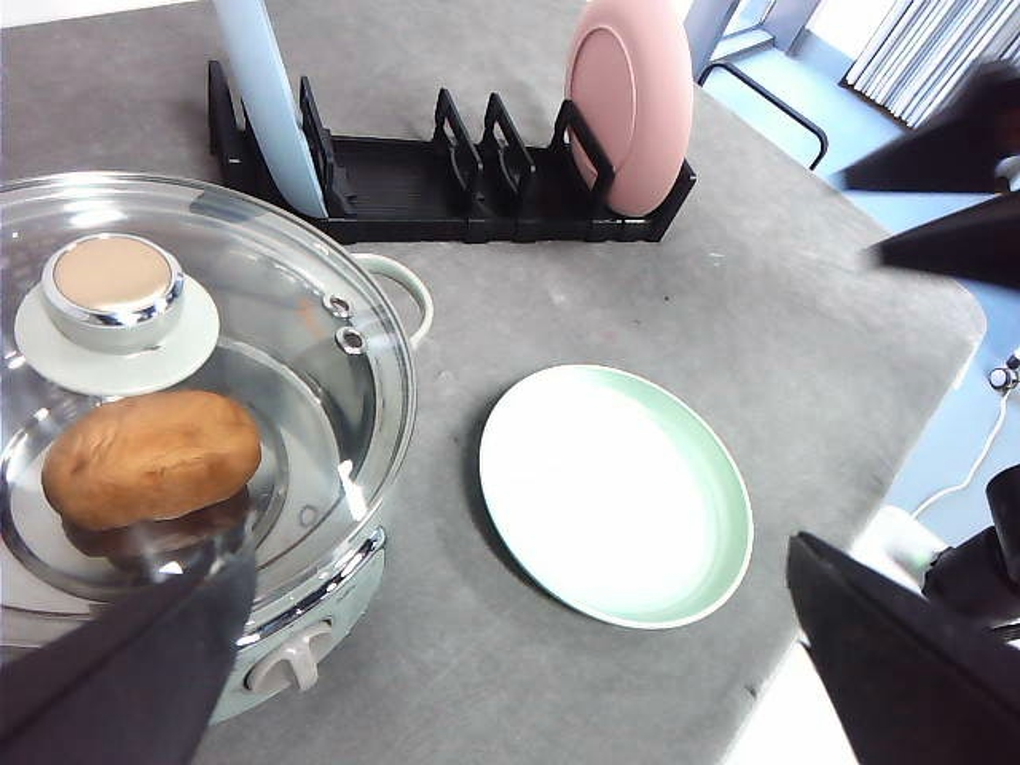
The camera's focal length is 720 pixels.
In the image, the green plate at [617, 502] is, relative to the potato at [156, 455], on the right.
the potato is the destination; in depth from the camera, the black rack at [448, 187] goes closer
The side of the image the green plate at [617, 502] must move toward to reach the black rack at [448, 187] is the left.
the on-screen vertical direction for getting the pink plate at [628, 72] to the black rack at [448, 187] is down
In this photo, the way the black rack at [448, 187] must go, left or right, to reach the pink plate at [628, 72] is right.
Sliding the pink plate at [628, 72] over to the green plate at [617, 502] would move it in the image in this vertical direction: down.
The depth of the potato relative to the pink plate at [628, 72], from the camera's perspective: closer.
